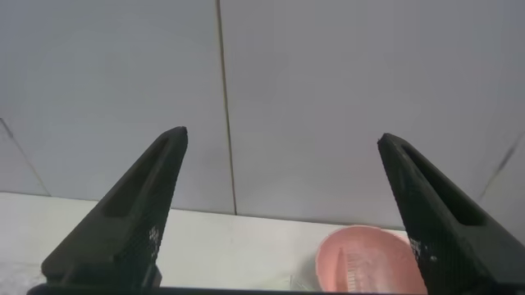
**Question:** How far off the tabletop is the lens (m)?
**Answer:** Roughly 0.395 m.

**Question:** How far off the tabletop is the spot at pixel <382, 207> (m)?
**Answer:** Roughly 0.044 m.

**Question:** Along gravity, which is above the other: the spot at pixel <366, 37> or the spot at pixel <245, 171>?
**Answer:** The spot at pixel <366, 37>.

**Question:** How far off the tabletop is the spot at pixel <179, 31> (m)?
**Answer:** Roughly 0.328 m.

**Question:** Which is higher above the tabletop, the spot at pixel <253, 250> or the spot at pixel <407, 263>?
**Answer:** The spot at pixel <407, 263>.

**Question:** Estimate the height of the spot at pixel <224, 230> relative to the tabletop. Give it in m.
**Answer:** Roughly 0.000 m.

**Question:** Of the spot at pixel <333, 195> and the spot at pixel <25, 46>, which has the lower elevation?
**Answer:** The spot at pixel <333, 195>.

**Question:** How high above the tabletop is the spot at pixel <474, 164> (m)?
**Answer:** Roughly 0.146 m.

